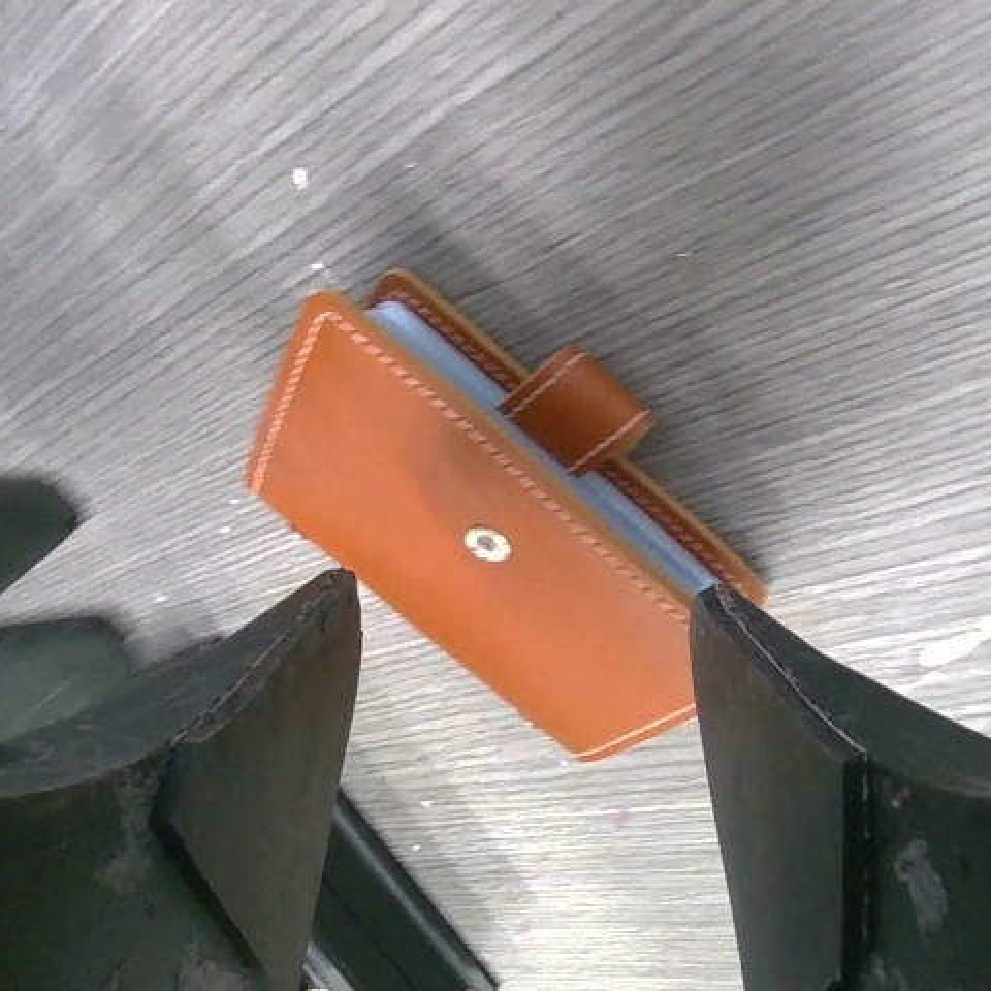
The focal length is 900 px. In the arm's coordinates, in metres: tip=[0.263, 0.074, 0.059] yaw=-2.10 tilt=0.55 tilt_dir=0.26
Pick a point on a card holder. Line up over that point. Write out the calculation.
Card holder: pixel (480, 500)
Where the gripper would land: (563, 548)
Offset right in the picture: about -0.017 m
Offset up in the picture: about 0.006 m
Picture right, in the arm's axes = (cos(yaw), sin(yaw)) = (cos(-2.10), sin(-2.10)) = (-0.505, -0.863)
Picture up, in the arm's axes = (-sin(yaw), cos(yaw)) = (0.863, -0.505)
Move = offset right * picture right + offset up * picture up = -0.017 * (-0.505, -0.863) + 0.006 * (0.863, -0.505) = (0.014, 0.012) m
New position = tip + move = (0.263, 0.074) + (0.014, 0.012) = (0.277, 0.086) m
Distance to move = sqrt(0.014^2 + 0.012^2) = 0.018 m
Lined up before the move (within 0.02 m)? 0.018 < 0.02, so yes
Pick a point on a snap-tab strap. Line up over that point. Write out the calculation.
Snap-tab strap: pixel (570, 403)
Where the gripper would land: (563, 548)
Offset right in the picture: about -0.005 m
Offset up in the picture: about 0.023 m
Picture right, in the arm's axes = (cos(yaw), sin(yaw)) = (cos(-2.10), sin(-2.10)) = (-0.505, -0.863)
Picture up, in the arm's axes = (-sin(yaw), cos(yaw)) = (0.863, -0.505)
Move = offset right * picture right + offset up * picture up = -0.005 * (-0.505, -0.863) + 0.023 * (0.863, -0.505) = (0.022, -0.007) m
New position = tip + move = (0.263, 0.074) + (0.022, -0.007) = (0.285, 0.067) m
Distance to move = sqrt(0.022^2 + (-0.007)^2) = 0.023 m
Lined up before the move (within 0.02 m)? 0.023 >= 0.02, so no
